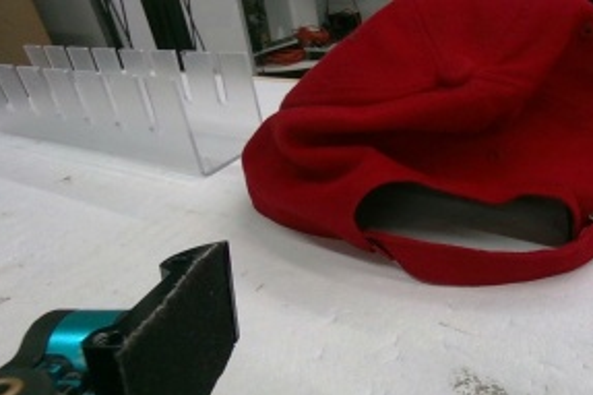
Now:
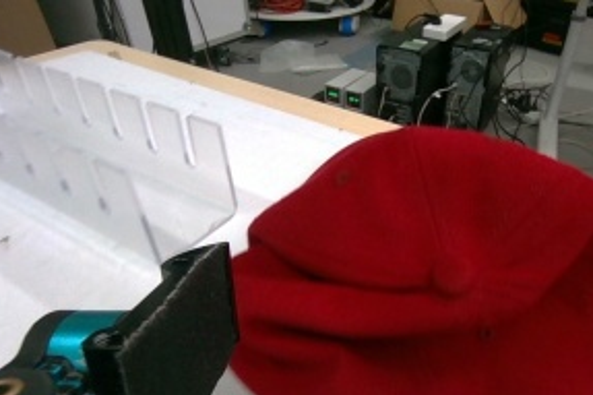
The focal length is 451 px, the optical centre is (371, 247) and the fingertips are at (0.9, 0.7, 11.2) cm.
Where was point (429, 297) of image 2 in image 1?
[436, 91]
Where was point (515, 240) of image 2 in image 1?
[505, 42]
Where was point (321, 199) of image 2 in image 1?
[339, 55]
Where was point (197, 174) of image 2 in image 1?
[228, 113]
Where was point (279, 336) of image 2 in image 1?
[312, 147]
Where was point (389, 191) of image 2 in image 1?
[395, 34]
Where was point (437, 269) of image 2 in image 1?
[440, 70]
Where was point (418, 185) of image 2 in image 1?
[419, 25]
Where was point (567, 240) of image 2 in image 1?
[548, 36]
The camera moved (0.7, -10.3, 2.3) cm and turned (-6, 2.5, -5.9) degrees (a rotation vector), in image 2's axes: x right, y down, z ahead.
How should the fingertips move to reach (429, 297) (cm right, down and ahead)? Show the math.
Same point in image 1: (436, 91)
Lens distortion: small
Without the rotation = (436, 91) rotated by (6, -2.5, 5.9) degrees = (437, 44)
Shift in y = 44 − 297 = -253 px
Pixels from centre = 44 − 247 = -203 px
Depth = (focal length × move down − pixels from centre × move ahead) ÷ shift = (451 × (-10.3) − (-203) × 2.3) ÷ (-253) = (-4645.3 − (-466.9)) ÷ (-253) = -4178.4 ÷ (-253) = 16.5 cm
Right of the camera = (x − centre x) × depth ÷ focal length = (429 − 371) × 16.5 ÷ 451 = 2.1 cm
Down from the camera = (y − centre y) × depth ÷ focal length = (297 − 247) × 16.5 ÷ 451 = 1.8 cm
Offset = (right, down, depth) − fingertips = (2.1, 1.8, 16.5) − (0.9, 0.7, 11.2) = (1.2, 1.1, 5.3) cm
Between the fingers? no
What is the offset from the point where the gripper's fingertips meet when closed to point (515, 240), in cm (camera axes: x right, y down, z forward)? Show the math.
Same point in image 1: (505, 42)
Lens distortion: small
Without the rotation = (505, 42) rotated by (6, -2.5, 5.9) degrees = (514, 0)
Shift in y = 0 − 240 = -240 px
Pixels from centre = 0 − 247 = -247 px
Depth = (focal length × move down − pixels from centre × move ahead) ÷ shift = (451 × (-10.3) − (-247) × 2.3) ÷ (-240) = (-4645.3 − (-568.1)) ÷ (-240) = -4077.2 ÷ (-240) = 17.0 cm
Right of the camera = (x − centre x) × depth ÷ focal length = (515 − 371) × 17.0 ÷ 451 = 5.4 cm
Down from the camera = (y − centre y) × depth ÷ focal length = (240 − 247) × 17.0 ÷ 451 = -0.3 cm
Offset = (right, down, depth) − fingertips = (5.4, -0.3, 17.0) − (0.9, 0.7, 11.2) = (4.5, -1.0, 5.8) cm
Between the fingers? no
